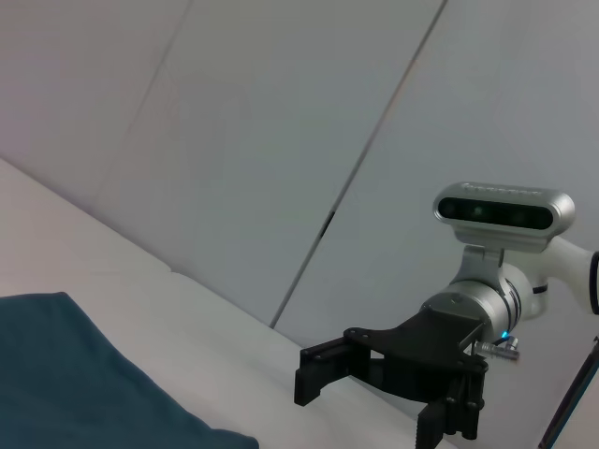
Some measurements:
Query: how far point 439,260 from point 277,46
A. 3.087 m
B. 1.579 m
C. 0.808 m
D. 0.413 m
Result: D
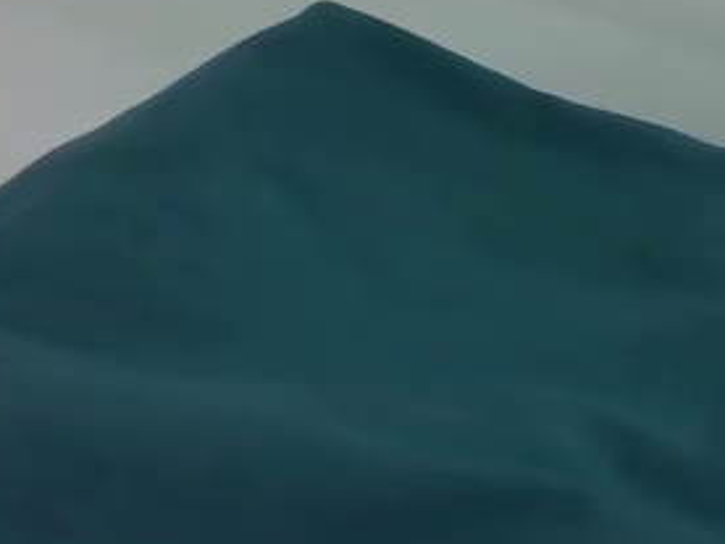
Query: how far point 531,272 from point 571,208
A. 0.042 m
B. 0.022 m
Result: A
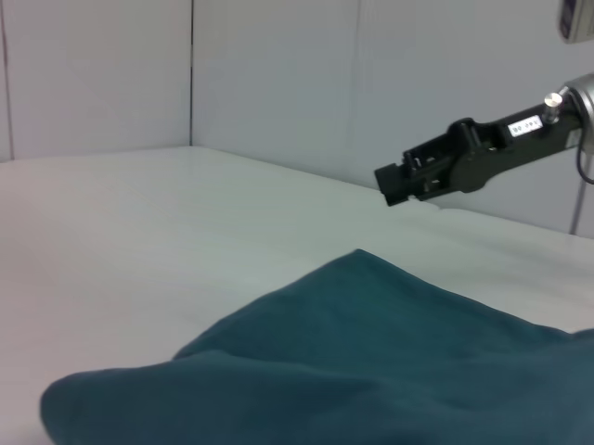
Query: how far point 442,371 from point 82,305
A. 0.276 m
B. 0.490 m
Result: A
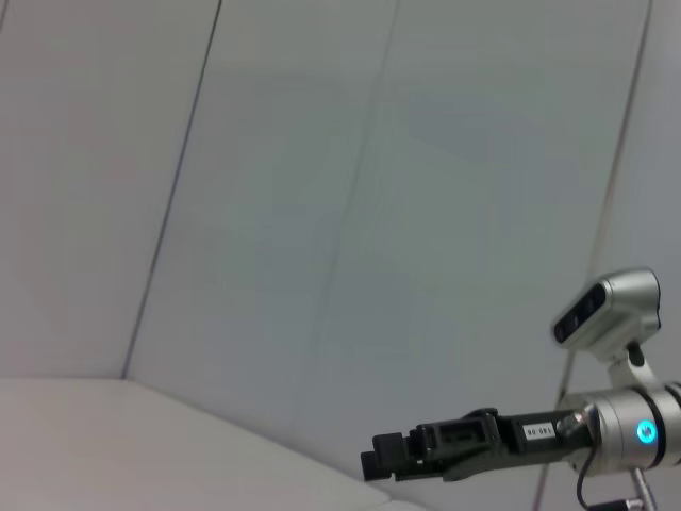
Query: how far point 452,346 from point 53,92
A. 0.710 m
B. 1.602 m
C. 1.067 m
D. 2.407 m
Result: A
